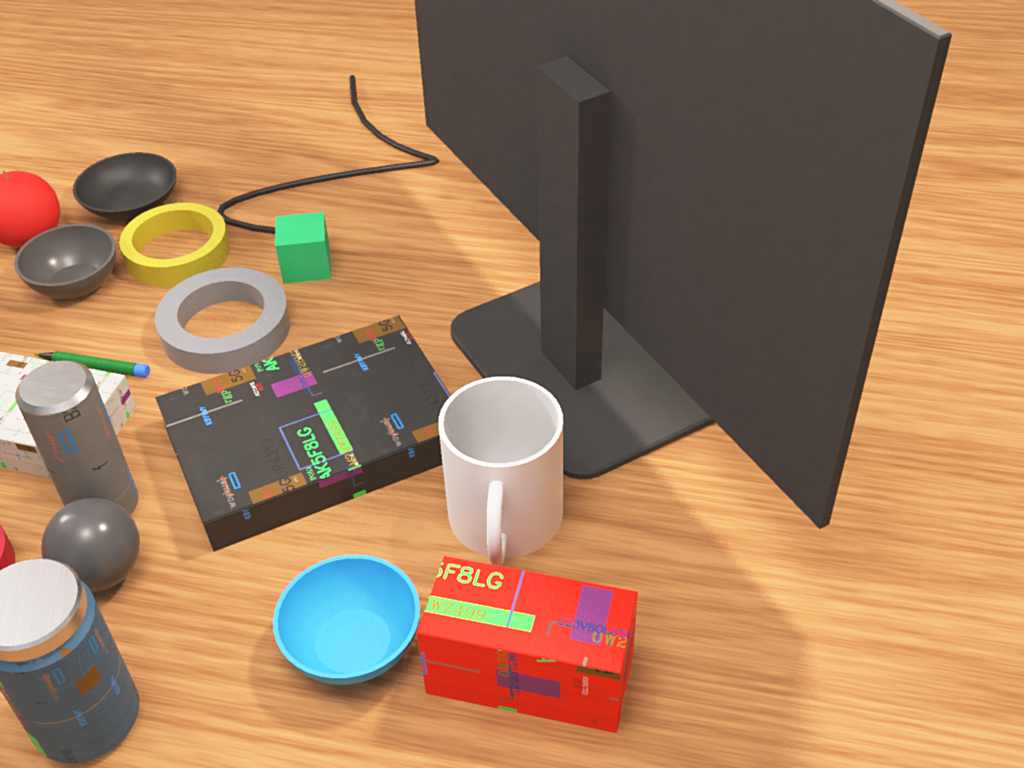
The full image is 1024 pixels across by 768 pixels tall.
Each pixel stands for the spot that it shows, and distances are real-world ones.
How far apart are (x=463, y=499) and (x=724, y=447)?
22.8 centimetres

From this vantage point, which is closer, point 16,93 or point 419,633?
point 419,633

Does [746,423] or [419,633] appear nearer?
[419,633]

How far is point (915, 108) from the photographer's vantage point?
55.8cm

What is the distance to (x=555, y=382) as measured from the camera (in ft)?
3.23

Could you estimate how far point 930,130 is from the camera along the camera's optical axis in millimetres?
1250

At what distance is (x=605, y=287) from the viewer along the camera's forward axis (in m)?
0.92

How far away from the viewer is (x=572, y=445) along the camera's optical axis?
936mm

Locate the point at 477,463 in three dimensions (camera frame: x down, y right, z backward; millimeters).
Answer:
(54, -23, -804)

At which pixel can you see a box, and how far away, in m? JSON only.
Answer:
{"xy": [528, 643], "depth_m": 0.735}

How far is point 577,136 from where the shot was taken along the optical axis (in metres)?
0.81

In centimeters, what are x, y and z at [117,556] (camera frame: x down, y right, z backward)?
(12.0, -27.4, -82.9)

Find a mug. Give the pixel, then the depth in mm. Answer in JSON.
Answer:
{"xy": [503, 489], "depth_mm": 811}

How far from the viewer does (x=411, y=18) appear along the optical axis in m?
1.46

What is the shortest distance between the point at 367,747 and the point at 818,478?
1.101 feet

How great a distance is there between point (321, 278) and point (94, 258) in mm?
219

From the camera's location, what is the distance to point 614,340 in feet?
3.35

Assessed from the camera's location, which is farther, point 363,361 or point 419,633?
point 363,361

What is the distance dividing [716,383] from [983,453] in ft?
0.84
